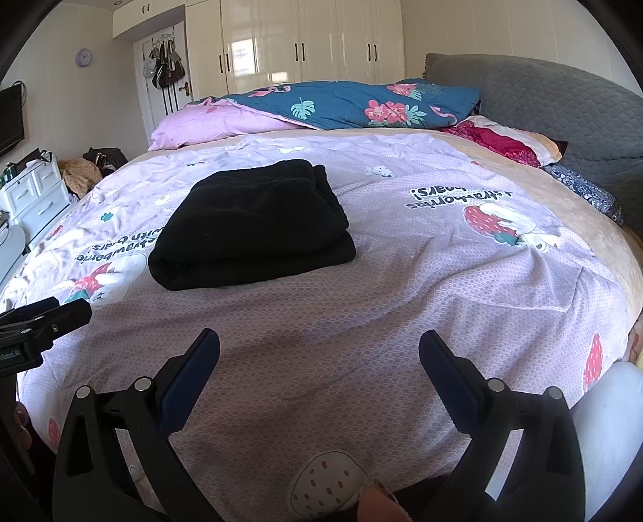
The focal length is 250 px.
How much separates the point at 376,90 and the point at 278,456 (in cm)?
124.1

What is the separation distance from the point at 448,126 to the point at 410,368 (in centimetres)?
129.3

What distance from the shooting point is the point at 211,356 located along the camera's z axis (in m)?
0.095

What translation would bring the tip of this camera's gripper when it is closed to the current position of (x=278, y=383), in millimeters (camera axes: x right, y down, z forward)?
(-26, 36, 8)

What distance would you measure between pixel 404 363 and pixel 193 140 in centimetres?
136.5

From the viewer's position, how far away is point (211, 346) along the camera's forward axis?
97 mm

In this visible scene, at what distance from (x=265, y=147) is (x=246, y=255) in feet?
1.809

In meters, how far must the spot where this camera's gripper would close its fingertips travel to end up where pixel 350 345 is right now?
0.035

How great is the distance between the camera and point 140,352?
15.6 centimetres

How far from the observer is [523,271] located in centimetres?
19.5

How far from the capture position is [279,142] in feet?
2.153

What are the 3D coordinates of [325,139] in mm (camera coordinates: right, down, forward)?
(17, -366, 658)

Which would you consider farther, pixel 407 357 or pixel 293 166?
pixel 293 166

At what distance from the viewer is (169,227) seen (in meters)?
0.223

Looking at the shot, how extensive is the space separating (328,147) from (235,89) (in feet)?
7.681

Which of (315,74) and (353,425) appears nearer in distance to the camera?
(353,425)

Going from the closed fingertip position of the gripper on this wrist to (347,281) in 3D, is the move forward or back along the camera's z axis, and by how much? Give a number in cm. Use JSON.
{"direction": "forward", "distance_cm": 7.5}

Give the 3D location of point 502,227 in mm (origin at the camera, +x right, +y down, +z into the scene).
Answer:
(268, -54, 287)

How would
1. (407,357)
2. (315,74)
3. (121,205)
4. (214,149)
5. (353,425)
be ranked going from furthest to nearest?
(315,74)
(214,149)
(121,205)
(407,357)
(353,425)

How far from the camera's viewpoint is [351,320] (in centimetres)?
16.7

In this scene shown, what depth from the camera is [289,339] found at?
0.160 m

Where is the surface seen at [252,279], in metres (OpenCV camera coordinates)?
(-0.061, 0.014, 0.219)

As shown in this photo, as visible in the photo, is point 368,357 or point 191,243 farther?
point 191,243

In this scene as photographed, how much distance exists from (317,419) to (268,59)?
289.8 centimetres

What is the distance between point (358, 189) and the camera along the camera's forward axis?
37.4 centimetres

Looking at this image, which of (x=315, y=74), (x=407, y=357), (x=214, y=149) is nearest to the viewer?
(x=407, y=357)

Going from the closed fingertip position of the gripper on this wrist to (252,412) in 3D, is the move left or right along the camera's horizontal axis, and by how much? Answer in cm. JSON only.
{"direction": "left", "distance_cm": 4.1}
